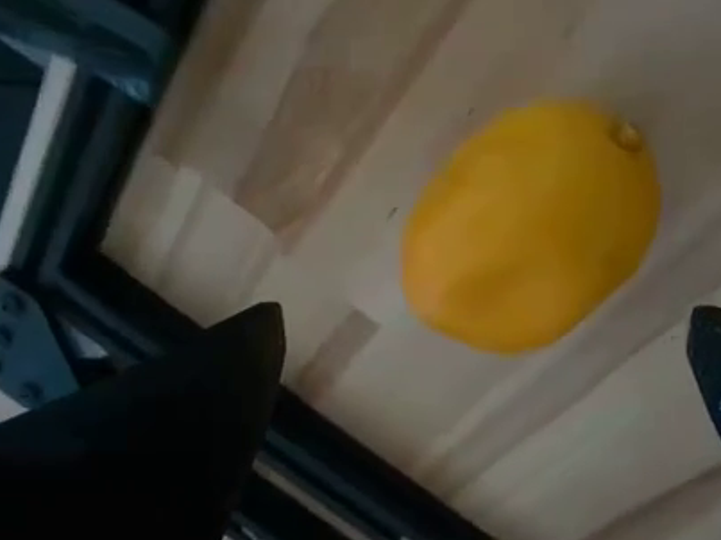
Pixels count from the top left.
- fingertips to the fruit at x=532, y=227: 2.8 centimetres
